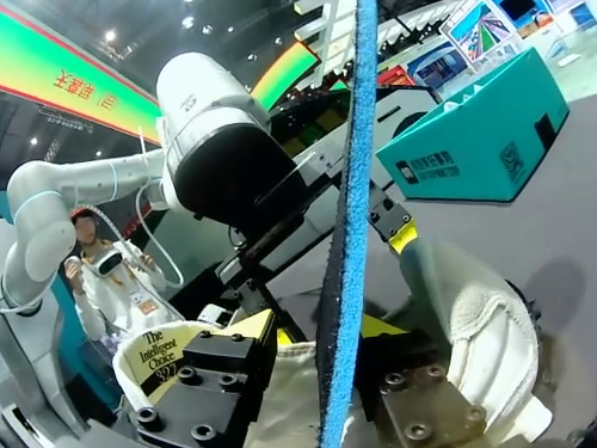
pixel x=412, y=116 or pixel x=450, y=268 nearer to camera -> pixel x=450, y=268
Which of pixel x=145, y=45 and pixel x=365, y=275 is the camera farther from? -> pixel x=145, y=45
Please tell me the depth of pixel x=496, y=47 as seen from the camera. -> ~12.0 feet
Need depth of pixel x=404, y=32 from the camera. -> ~19.7 feet
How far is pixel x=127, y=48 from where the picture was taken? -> ~11.8 feet
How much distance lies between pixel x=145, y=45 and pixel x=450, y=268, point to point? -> ~21.5 feet
